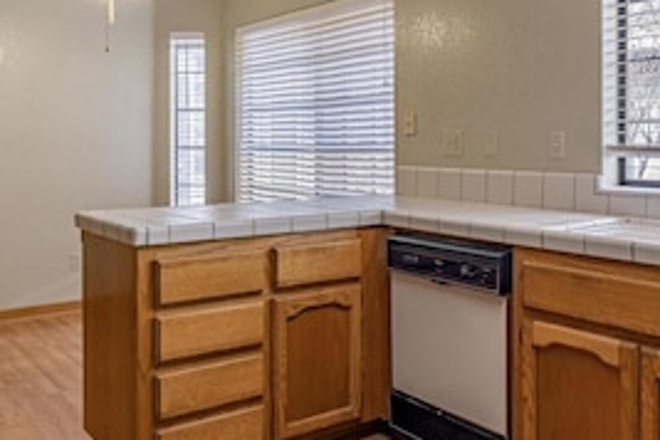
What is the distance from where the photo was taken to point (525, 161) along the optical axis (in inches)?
120

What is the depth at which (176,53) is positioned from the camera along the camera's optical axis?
5.33 meters

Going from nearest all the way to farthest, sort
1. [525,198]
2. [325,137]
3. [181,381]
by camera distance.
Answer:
[181,381]
[525,198]
[325,137]

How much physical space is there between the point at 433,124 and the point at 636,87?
3.57ft

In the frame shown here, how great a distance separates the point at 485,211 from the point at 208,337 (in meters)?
1.18

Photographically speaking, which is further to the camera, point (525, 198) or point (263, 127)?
point (263, 127)

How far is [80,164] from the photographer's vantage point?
5106 mm

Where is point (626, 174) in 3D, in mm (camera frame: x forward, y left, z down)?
(2740, -1155, -185)

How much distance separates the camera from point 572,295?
2.21 metres

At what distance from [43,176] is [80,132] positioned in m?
0.39

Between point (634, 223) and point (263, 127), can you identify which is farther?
point (263, 127)

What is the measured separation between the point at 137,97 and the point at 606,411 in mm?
4088

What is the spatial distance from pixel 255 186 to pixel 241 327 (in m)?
2.65

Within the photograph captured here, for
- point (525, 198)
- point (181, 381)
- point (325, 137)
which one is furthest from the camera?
point (325, 137)

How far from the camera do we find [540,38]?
291 cm

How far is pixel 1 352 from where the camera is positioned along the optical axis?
432cm

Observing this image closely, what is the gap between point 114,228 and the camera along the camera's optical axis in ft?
8.15

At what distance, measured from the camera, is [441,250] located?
8.65 ft

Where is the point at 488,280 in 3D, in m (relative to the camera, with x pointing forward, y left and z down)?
(2.45, -0.54, 0.20)

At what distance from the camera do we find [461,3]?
129 inches

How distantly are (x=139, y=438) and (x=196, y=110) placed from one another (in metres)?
3.32

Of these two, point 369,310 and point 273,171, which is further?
point 273,171

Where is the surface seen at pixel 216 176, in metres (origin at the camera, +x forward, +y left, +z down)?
(5.49, 0.85, -0.35)
